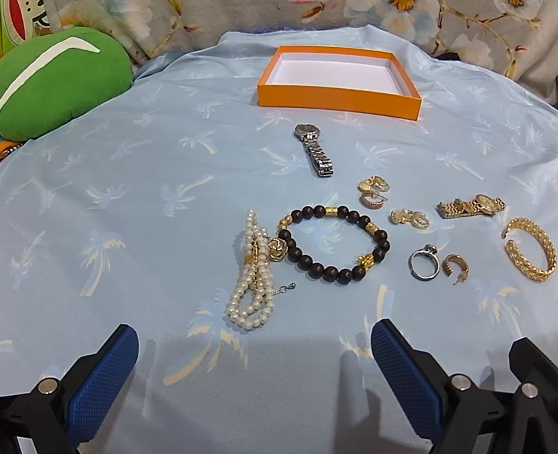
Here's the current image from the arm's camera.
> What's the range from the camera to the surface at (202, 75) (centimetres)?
46.3 centimetres
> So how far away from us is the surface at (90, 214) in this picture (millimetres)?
201 millimetres
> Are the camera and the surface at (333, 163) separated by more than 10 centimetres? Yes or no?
yes
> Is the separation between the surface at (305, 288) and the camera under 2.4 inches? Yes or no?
no
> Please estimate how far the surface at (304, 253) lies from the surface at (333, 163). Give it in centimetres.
10.5 centimetres
